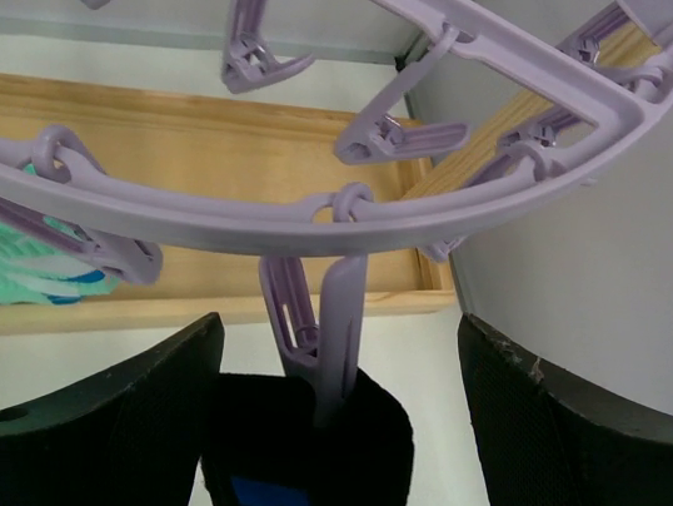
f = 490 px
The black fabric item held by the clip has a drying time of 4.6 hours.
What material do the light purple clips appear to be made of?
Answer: Plastic
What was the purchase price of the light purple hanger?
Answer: The price of the hanger cannot be determined from the photo.
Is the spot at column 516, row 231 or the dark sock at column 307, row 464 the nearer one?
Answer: the dark sock at column 307, row 464
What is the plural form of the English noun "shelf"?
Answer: Shelves
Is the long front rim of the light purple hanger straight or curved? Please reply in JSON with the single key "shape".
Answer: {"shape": "curved"}
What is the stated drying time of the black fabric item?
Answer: 4.6 hours
